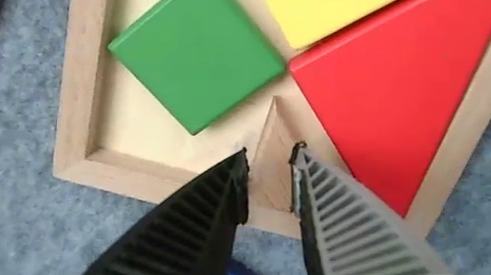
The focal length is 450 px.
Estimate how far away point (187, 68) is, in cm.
12.5
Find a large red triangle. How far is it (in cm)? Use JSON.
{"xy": [385, 83], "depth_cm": 12.7}
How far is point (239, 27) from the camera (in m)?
0.120
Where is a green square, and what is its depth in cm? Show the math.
Position in the image: (195, 50)
Edge pixels: (155, 4), (239, 102)
Size in pixels = √((239 - 155)² + (102 - 4)²) = 129 px
Real size ≈ 3.5 cm
Distance = focal length × real size / size in pixels = 450 × 3.5 / 129 = 12.2 cm
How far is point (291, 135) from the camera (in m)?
0.136
